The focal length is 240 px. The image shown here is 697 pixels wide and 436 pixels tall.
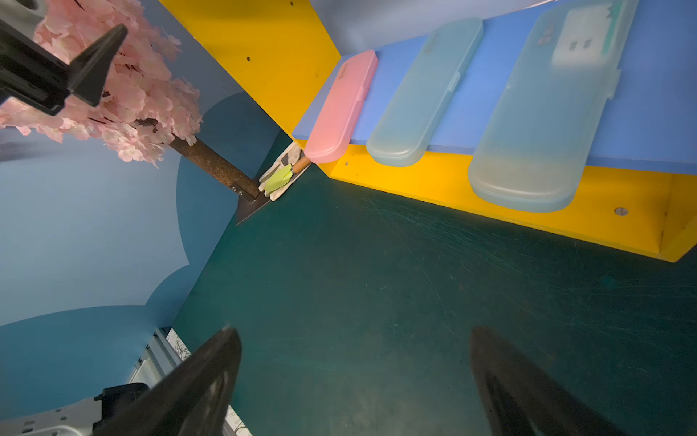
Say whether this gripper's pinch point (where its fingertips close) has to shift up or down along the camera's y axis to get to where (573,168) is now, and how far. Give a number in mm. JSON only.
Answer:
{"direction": "up", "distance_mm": 74}

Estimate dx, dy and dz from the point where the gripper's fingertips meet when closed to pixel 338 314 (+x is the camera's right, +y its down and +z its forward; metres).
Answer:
(-0.018, 0.116, 0.301)

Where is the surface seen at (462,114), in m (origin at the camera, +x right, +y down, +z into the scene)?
(0.129, -0.095, 0.278)

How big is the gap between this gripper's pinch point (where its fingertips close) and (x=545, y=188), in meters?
0.178

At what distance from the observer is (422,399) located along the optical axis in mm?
288

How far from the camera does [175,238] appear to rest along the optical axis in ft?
2.189

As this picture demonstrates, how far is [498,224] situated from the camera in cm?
33.8

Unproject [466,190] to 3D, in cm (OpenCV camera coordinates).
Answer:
(18.2, -2.1, 37.8)

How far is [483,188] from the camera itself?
0.679ft

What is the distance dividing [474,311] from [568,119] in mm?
217

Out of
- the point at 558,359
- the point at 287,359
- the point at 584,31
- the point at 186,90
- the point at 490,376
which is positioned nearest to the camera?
the point at 490,376

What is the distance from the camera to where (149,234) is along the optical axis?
625 millimetres

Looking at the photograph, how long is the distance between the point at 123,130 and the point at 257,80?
267 millimetres

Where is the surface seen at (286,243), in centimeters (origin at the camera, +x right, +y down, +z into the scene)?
(-13.9, 8.0, 54.8)

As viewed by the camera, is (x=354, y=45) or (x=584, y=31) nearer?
(x=584, y=31)

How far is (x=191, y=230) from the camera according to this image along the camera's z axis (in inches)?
27.31

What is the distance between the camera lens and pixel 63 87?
0.237m

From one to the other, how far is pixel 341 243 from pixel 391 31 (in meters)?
0.431

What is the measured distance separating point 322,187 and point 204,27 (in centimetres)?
33.7

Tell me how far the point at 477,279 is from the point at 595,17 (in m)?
0.275

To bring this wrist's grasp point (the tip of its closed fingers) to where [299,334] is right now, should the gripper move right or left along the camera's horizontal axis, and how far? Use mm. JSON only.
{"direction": "left", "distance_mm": 85}

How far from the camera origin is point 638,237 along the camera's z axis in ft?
0.824

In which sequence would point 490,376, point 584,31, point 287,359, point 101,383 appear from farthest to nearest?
point 101,383 → point 287,359 → point 584,31 → point 490,376

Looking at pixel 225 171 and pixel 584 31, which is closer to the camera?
pixel 584 31

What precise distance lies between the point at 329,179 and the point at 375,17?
33.2 centimetres

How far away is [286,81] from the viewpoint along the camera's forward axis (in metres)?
0.446

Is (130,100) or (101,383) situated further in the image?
(101,383)
